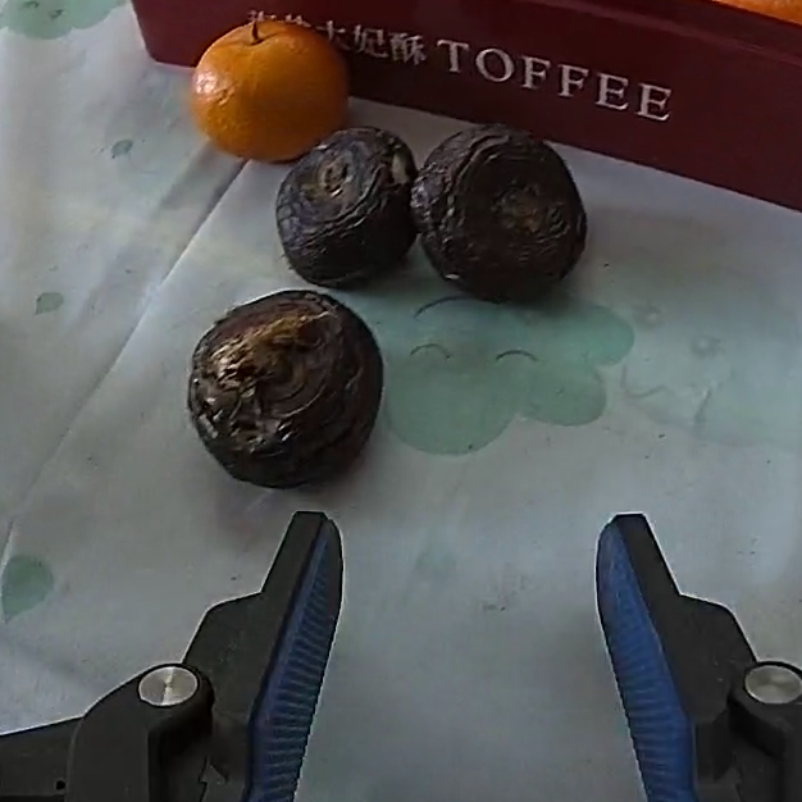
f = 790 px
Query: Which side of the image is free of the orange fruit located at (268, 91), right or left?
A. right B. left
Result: A.
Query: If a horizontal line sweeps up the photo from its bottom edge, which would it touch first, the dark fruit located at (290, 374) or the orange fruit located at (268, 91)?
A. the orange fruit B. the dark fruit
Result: B.
